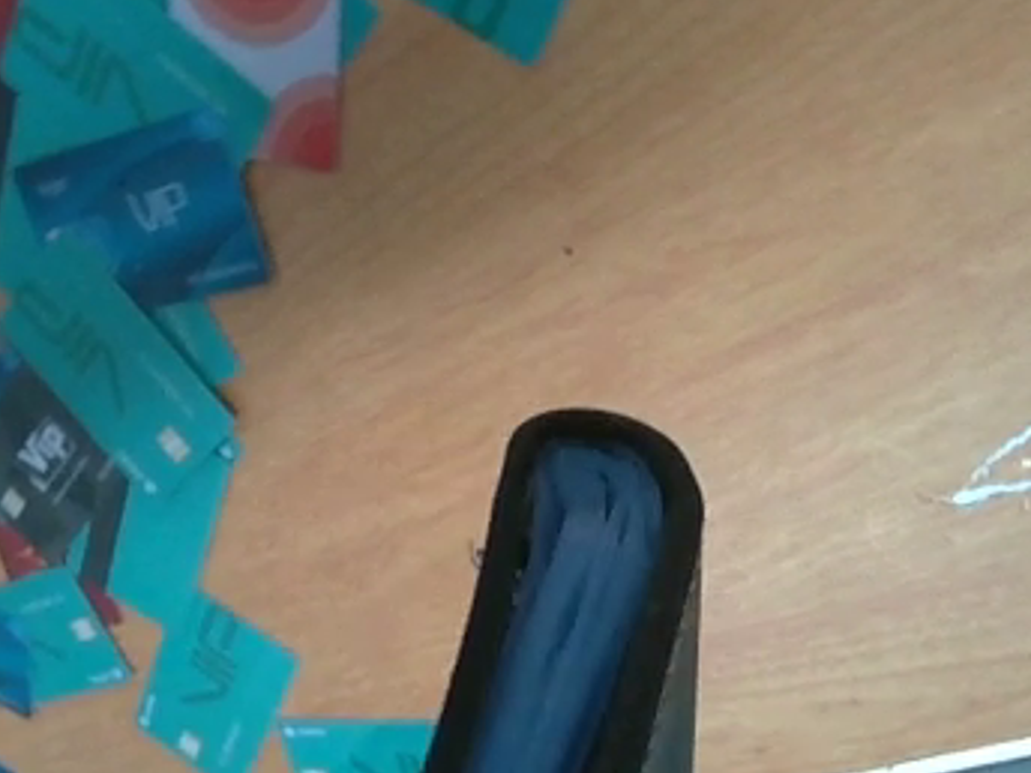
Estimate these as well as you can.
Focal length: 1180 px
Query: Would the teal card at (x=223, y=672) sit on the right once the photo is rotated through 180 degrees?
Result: yes
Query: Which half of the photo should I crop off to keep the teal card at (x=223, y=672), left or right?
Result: right
